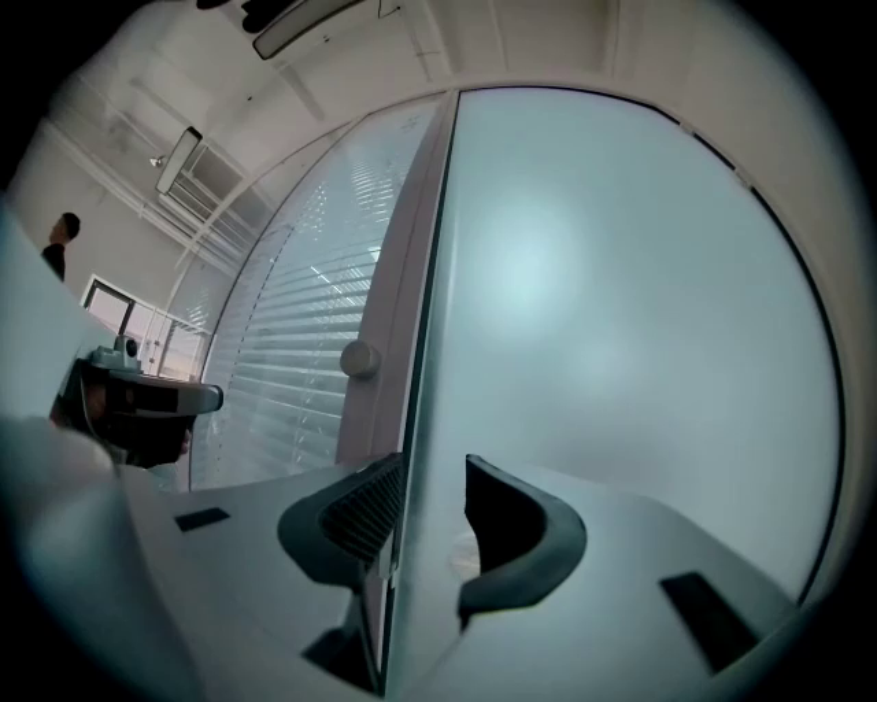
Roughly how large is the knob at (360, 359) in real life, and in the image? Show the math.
Physical size: about 3.0 cm
Edges: (349, 376), (370, 345)
Apparent size = sqrt((370 - 349)^2 + (376 - 345)^2) = 37 px
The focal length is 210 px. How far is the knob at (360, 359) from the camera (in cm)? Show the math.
Depth = focal length * physical size / apparent size = 210 * 3.0 / 37 = 17.0 cm
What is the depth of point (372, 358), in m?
0.161
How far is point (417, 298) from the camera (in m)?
0.178
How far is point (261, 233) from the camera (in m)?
0.367
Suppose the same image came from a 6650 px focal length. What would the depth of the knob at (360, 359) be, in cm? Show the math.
Depth = focal length * physical size / apparent size = 6650 * 3.0 / 37 = 539.2 cm
